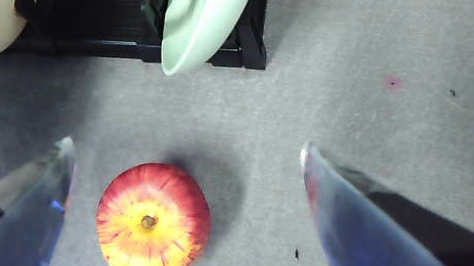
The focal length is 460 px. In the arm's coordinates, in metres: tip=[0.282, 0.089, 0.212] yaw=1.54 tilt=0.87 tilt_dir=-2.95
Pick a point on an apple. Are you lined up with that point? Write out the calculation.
Apple: pixel (154, 220)
Going straight down, the gripper lands at: (261, 238)
Gap right in the image ≈ -0.059 m
Gap up in the image ≈ 0.005 m
Image right, in the arm's axes = (cos(yaw), sin(yaw)) = (cos(1.54), sin(1.54)) = (0.031, 1.000)
Image up, in the arm's axes = (-sin(yaw), cos(yaw)) = (-1.000, 0.031)
Move = gap right × image right + gap up × image up = -0.059 × (0.031, 1.000) + 0.005 × (-1.000, 0.031) = (-0.007, -0.059) m
New position = tip + move = (0.282, 0.089) + (-0.007, -0.059) = (0.275, 0.030) m
Distance to move = √((-0.007)² + (-0.059)²) = 0.059 m
Lined up (within 0.02 m)? 0.059 ≥ 0.02, so no
